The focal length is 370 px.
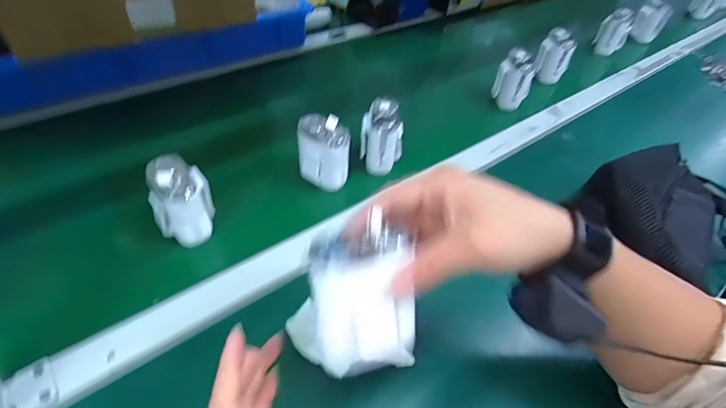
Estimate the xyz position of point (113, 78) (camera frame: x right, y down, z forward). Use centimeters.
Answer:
(-42.7, -21.6, 63.3)

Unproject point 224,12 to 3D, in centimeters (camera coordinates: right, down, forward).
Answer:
(-32.9, -45.7, 87.9)

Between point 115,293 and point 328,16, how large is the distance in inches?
26.65

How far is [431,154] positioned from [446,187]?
63.4 centimetres

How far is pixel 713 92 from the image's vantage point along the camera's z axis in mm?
758

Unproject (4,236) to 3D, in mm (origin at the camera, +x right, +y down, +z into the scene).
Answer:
(-476, 43, 491)

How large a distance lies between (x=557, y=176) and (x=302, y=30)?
553 millimetres

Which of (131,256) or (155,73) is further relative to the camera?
(155,73)

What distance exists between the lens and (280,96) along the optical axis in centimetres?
86.2

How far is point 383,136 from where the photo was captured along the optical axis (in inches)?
18.85

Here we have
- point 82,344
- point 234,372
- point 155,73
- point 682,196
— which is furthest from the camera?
point 155,73

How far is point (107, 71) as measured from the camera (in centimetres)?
62.1

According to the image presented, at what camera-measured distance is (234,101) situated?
0.815 m

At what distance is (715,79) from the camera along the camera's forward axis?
2.675ft

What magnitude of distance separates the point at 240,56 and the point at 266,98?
0.453ft

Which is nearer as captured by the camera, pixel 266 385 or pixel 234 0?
pixel 266 385

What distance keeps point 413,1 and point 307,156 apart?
0.595m

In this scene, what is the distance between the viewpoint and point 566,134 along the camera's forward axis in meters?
0.626

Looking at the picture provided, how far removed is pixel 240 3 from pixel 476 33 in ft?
2.140

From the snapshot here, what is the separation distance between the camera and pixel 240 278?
40.9 centimetres

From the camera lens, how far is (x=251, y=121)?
2.791 ft

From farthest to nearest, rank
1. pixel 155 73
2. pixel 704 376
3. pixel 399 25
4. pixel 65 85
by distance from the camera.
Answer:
1. pixel 399 25
2. pixel 155 73
3. pixel 65 85
4. pixel 704 376
